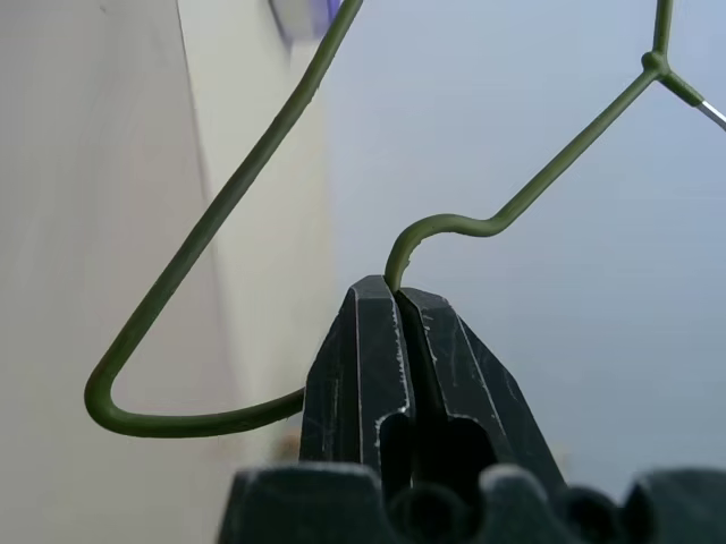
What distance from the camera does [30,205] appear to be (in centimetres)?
20.0

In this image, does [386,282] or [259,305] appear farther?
[259,305]

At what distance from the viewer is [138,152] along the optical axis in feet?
0.903

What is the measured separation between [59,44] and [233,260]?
0.708 ft

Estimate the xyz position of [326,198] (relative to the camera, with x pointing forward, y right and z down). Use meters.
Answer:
(0.747, -0.051, -0.121)

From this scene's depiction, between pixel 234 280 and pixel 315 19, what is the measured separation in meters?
0.300

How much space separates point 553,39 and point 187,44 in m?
0.513

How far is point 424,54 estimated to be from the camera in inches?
25.66

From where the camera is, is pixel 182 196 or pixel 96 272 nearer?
pixel 96 272

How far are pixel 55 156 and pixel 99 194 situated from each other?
0.032 metres

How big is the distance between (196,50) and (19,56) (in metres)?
0.169

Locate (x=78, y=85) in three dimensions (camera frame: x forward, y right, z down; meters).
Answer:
(0.227, -0.142, -0.095)

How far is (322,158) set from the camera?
72.7 centimetres

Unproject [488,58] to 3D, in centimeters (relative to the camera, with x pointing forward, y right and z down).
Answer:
(63.9, 19.0, -30.7)

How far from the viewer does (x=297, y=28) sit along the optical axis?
19.28 inches

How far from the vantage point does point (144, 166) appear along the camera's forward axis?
280 mm

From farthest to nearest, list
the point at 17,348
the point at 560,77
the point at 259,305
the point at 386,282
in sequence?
the point at 560,77 → the point at 259,305 → the point at 17,348 → the point at 386,282

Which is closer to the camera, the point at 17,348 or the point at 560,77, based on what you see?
the point at 17,348

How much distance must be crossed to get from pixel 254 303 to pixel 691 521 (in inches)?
16.76

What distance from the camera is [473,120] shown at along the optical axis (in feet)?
2.209

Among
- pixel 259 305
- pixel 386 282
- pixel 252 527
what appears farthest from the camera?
pixel 259 305

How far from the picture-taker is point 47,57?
207 millimetres

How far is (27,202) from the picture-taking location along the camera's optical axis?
0.653ft
